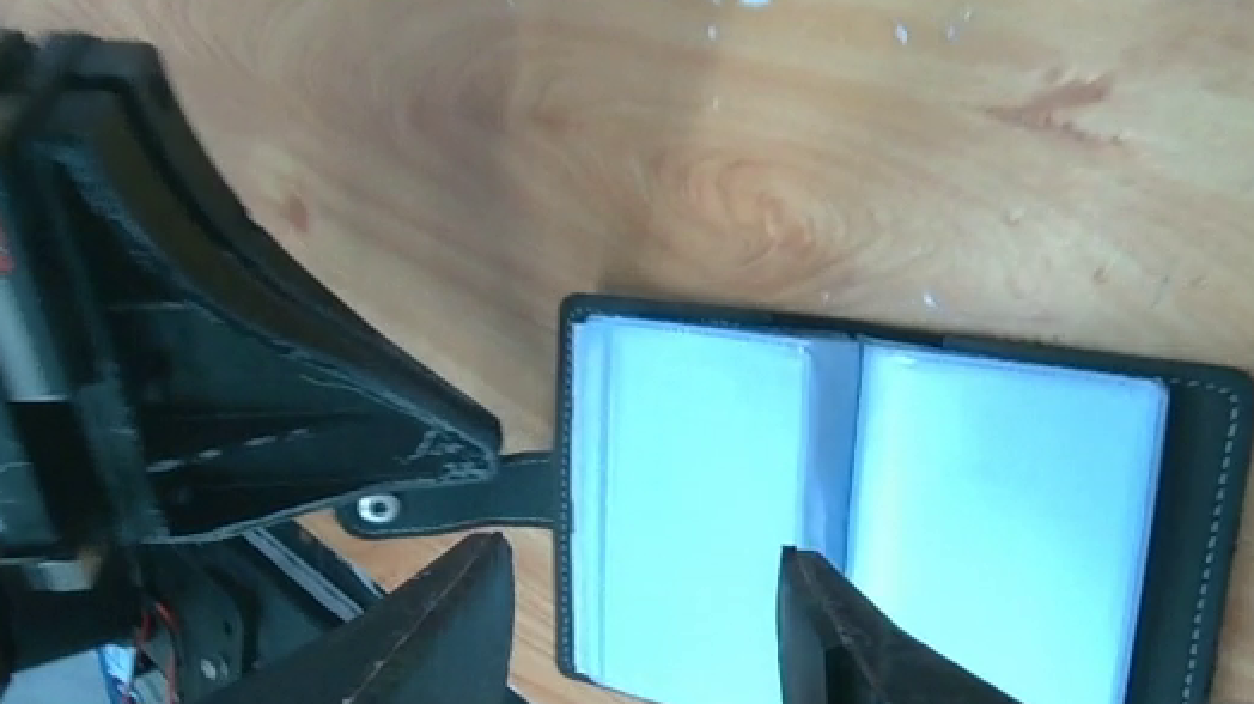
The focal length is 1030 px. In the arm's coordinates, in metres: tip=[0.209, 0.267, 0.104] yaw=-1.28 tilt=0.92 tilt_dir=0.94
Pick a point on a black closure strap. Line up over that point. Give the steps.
Black closure strap: pixel (510, 501)
Spot straight below the gripper: (910, 461)
Offset right in the picture ≈ -0.103 m
Offset up in the picture ≈ -0.021 m
Picture right, in the arm's axes = (cos(yaw), sin(yaw)) = (cos(-1.28), sin(-1.28)) = (0.287, -0.958)
Picture up, in the arm's axes = (-sin(yaw), cos(yaw)) = (0.958, 0.287)
Move = offset right × picture right + offset up × picture up = -0.103 × (0.287, -0.958) + (-0.021) × (0.958, 0.287) = (-0.050, 0.093) m
New position = tip + move = (0.209, 0.267) + (-0.050, 0.093) = (0.159, 0.360) m
Length of the move = √((-0.050)² + 0.093²) = 0.106 m
Already lined up (within 0.02 m)? 0.106 ≥ 0.02, so no
